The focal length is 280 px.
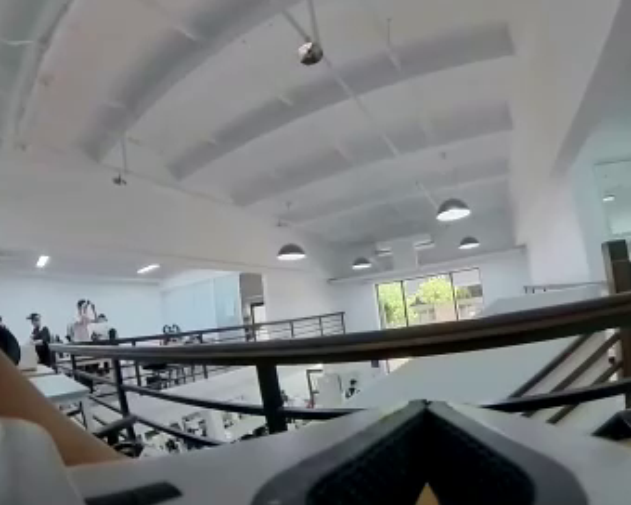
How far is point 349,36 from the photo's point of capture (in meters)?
2.769

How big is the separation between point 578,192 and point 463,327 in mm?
3136

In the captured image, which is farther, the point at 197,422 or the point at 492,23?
the point at 197,422

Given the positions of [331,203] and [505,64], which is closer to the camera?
[505,64]

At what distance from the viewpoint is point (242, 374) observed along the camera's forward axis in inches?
208.47

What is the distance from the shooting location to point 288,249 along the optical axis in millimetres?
5879

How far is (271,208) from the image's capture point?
636.7cm

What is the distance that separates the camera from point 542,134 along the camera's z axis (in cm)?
215.3

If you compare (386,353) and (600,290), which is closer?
(386,353)

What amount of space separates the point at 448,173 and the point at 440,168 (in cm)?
29.1

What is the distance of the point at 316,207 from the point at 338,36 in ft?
13.188

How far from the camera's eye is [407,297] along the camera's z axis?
573.0 cm

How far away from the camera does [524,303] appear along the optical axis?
1715mm

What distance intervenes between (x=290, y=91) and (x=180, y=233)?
339.0 cm

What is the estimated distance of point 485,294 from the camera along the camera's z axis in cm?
494.2

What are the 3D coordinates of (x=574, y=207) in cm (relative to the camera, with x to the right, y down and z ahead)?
(282.6, -58.5, 222.8)

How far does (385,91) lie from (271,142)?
6.703 ft

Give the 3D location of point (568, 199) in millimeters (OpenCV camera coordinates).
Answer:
(2849, -692, 2331)

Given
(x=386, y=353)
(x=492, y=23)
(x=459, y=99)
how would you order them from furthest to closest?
(x=459, y=99), (x=492, y=23), (x=386, y=353)

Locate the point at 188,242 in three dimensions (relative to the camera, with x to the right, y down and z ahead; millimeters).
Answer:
(-2478, -205, 5706)

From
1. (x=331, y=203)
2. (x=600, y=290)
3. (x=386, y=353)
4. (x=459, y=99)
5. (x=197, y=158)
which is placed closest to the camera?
(x=386, y=353)

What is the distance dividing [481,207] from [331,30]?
4.651 m

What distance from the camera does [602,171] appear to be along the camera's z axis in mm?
2157
